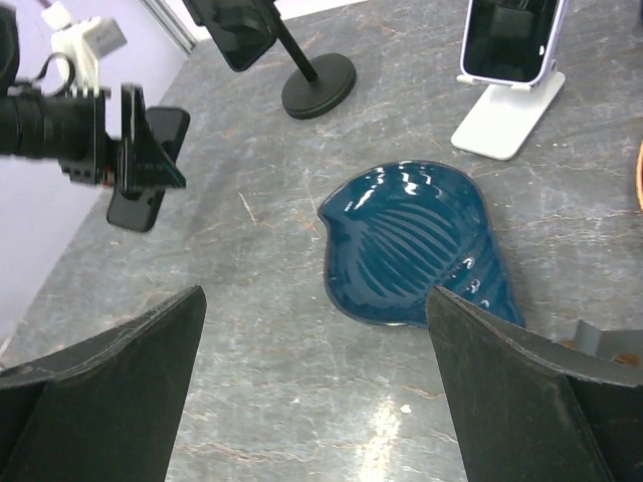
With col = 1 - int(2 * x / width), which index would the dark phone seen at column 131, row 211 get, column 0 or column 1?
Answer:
column 1
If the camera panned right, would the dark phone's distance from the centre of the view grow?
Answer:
yes
